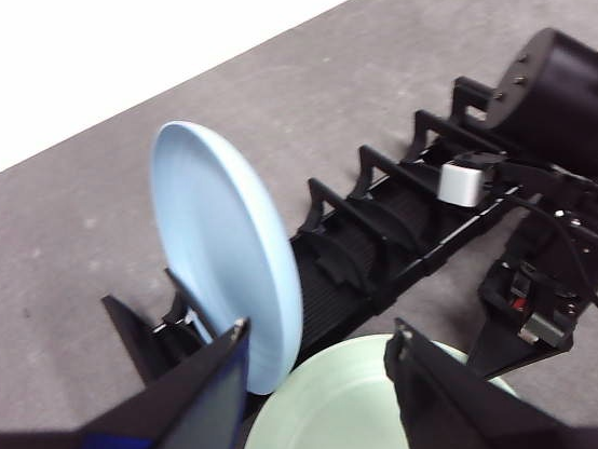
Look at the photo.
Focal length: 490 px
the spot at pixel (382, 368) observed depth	15 inches
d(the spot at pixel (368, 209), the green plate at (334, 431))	8 inches
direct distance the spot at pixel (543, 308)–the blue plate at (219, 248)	9 inches
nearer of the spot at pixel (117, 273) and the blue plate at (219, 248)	The blue plate at (219, 248)
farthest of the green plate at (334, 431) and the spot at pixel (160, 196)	The spot at pixel (160, 196)
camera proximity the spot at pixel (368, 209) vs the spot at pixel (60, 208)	The spot at pixel (368, 209)
